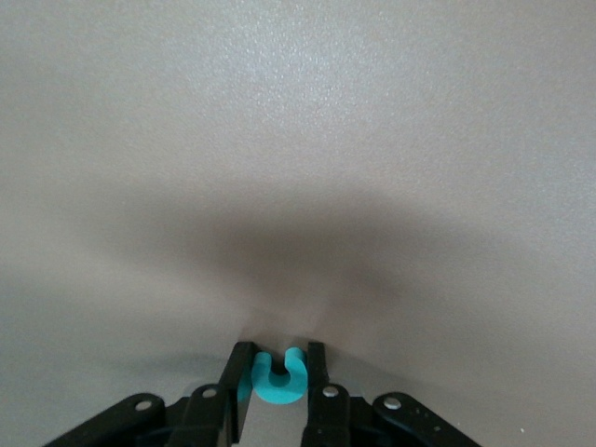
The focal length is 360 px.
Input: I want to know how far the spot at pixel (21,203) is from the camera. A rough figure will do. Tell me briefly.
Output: Depth: 6 inches.
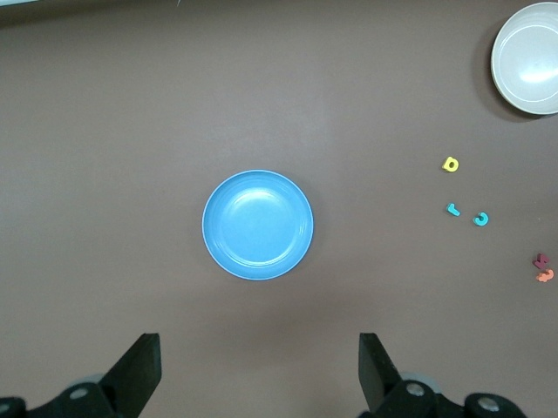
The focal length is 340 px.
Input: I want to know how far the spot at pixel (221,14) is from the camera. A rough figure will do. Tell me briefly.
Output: Depth: 24 inches.
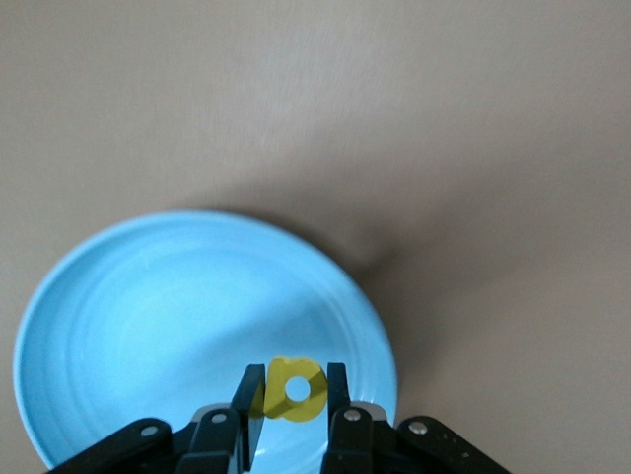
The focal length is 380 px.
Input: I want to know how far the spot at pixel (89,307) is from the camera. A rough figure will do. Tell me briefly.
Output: Depth: 8 inches.
